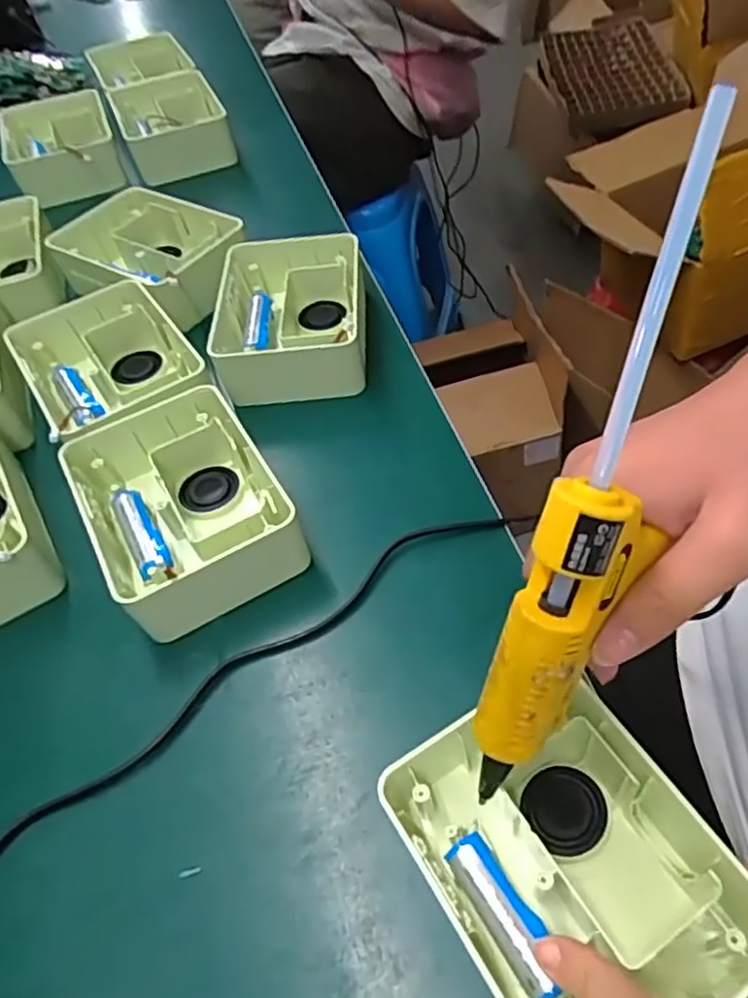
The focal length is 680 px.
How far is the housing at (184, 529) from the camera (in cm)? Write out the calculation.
Endpoints: (130, 413), (230, 612)
Physical size ≈ 13.7 cm
Size in pixels = √((230 - 130)² + (612 - 413)²) = 223 px
Depth = focal length · physical size / size in pixels = 680 · 13.7 / 223 = 41.8 cm
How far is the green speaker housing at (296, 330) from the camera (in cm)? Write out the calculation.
Endpoints: (286, 238), (286, 403)
Physical size ≈ 12.8 cm
Size in pixels = 403 - 238 = 165 px
Depth = focal length · physical size / size in pixels = 680 · 12.8 / 165 = 52.8 cm
